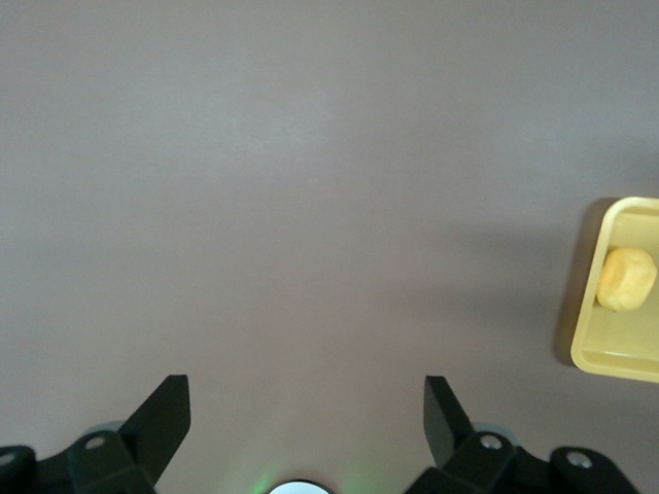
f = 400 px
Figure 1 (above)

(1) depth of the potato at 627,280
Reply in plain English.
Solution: It's roughly 54.4 centimetres from the lens.
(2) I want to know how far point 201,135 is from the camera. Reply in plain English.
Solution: About 60.9 centimetres from the camera.
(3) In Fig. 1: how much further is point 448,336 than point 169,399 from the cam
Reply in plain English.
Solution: Roughly 48.9 centimetres.
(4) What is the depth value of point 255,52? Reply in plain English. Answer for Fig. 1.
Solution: Its depth is about 57.8 centimetres.
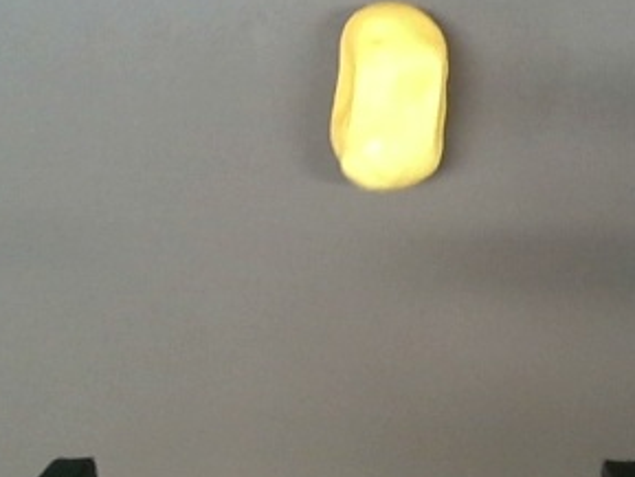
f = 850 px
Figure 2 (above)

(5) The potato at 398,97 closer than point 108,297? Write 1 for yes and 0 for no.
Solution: 1
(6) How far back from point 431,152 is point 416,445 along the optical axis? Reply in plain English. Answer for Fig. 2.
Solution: That's about 8.7 centimetres.
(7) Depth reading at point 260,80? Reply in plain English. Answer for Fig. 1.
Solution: 58.4 centimetres.
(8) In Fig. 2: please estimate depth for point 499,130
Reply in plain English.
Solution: 44.0 centimetres.
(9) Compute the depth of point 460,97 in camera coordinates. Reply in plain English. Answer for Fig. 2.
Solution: Close to 43.7 centimetres.
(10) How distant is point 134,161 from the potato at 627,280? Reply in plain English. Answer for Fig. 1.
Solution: roughly 74.8 centimetres
